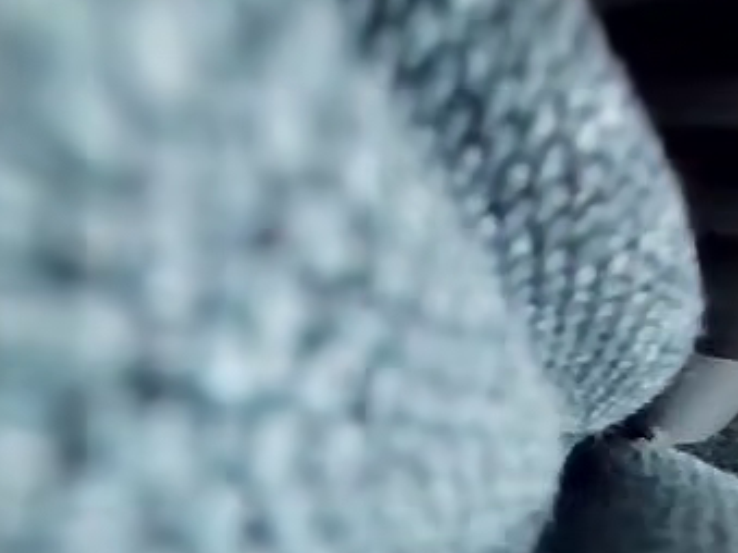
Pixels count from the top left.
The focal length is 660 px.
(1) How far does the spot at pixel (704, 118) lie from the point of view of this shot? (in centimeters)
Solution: 8.3
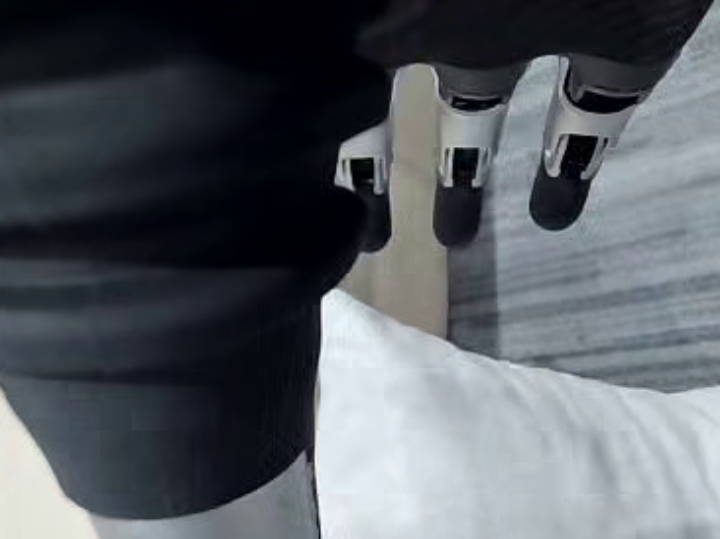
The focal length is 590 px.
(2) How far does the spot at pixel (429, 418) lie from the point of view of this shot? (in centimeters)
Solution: 37.5
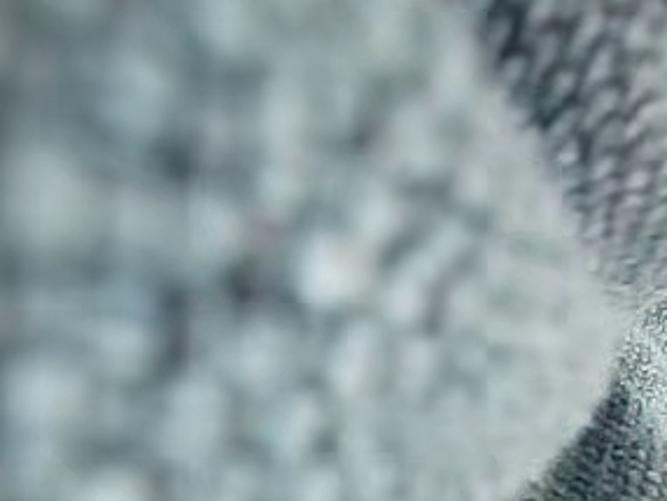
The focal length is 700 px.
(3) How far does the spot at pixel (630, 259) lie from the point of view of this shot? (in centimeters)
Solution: 7.3
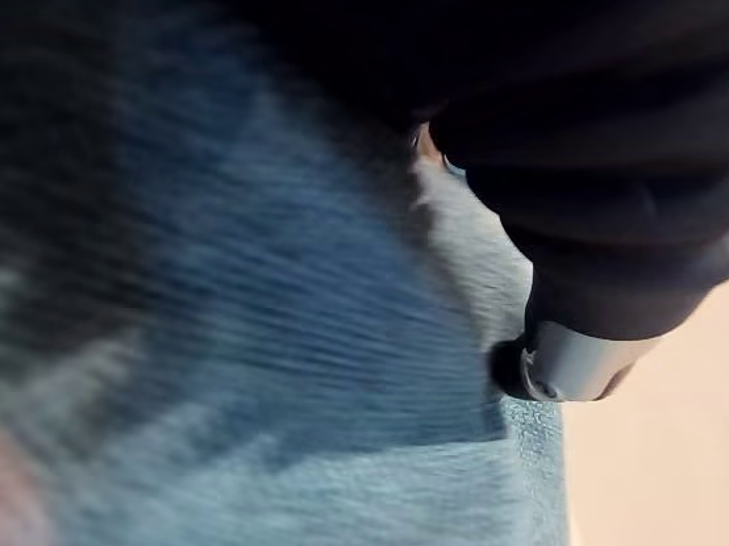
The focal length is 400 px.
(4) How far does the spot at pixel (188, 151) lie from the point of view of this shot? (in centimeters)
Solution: 10.2
